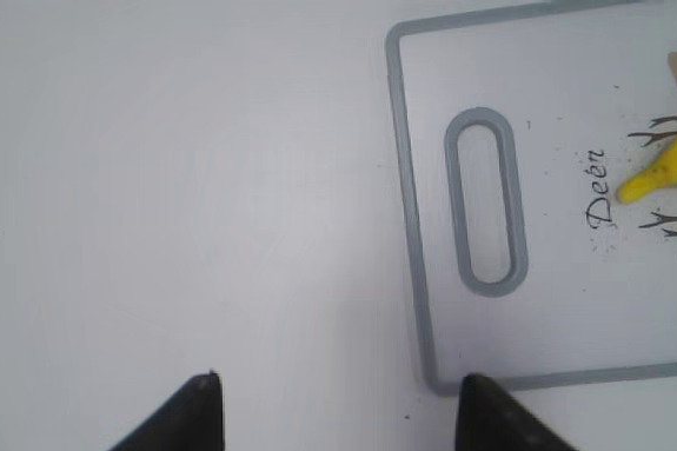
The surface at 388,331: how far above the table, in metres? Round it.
0.00
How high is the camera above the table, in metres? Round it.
0.35
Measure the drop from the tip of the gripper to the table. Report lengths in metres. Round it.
0.23
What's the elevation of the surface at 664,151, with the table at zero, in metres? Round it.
0.02
